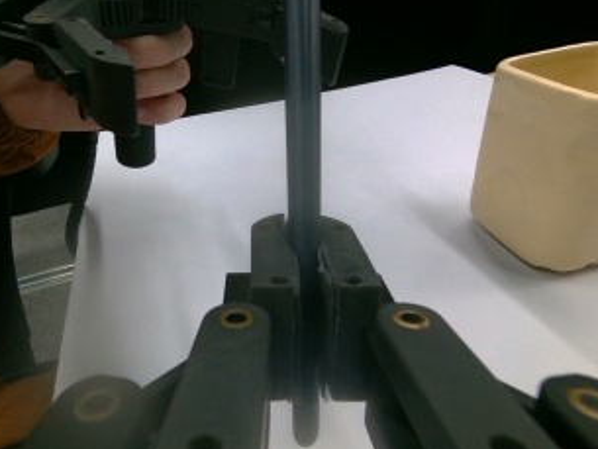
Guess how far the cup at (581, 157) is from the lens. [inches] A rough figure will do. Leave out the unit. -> 9
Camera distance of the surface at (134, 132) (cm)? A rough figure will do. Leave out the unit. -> 13
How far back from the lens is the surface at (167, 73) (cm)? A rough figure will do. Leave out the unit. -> 20
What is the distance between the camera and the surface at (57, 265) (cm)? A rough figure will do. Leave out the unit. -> 138
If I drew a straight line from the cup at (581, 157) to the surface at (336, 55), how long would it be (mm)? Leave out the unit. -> 135
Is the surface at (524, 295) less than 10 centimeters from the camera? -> no
